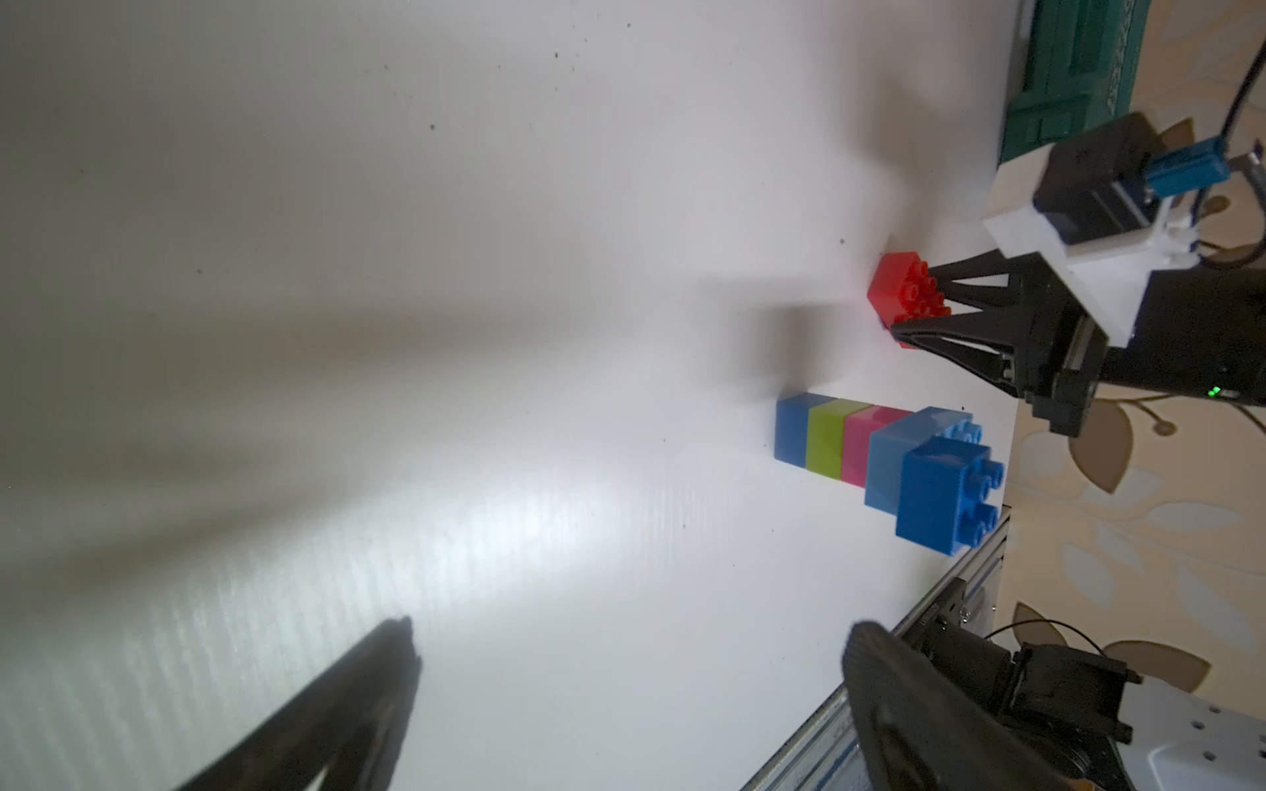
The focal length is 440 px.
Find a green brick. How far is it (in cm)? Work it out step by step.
Position in the image: (824, 459)
Edge pixels: (813, 471), (844, 400)
Apparent span = sqrt((844 - 813)**2 + (471 - 400)**2) = 77 px
True span ~ 3.7 cm
Distance from the camera = focal length * true span / apparent span = 440 * 3.7 / 77 = 21.1 cm
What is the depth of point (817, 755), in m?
0.34
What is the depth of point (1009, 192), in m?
0.21
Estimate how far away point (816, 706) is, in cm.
33.0
